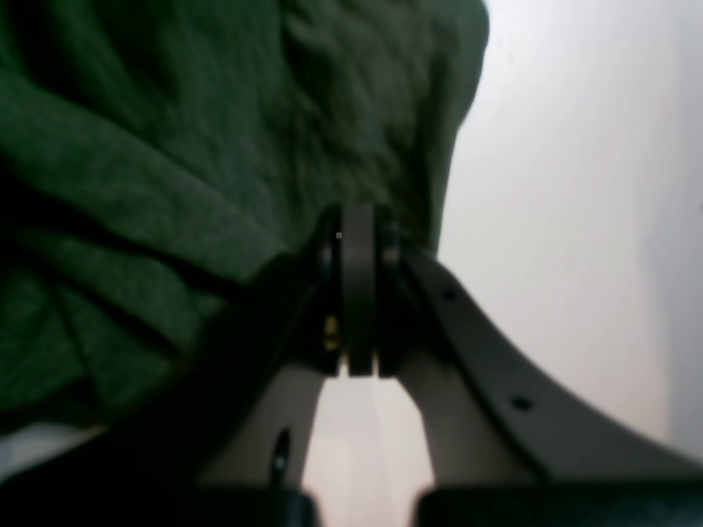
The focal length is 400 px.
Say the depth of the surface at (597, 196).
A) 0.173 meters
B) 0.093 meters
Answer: A) 0.173 meters
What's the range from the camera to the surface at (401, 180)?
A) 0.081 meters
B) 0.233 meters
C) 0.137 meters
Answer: C) 0.137 meters
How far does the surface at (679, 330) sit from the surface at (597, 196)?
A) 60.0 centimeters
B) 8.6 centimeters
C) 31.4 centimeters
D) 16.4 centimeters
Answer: B) 8.6 centimeters
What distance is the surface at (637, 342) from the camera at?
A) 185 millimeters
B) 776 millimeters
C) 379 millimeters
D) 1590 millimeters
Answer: A) 185 millimeters
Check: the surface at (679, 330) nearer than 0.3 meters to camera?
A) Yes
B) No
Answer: A) Yes
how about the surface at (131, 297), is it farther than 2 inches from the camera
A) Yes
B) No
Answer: A) Yes
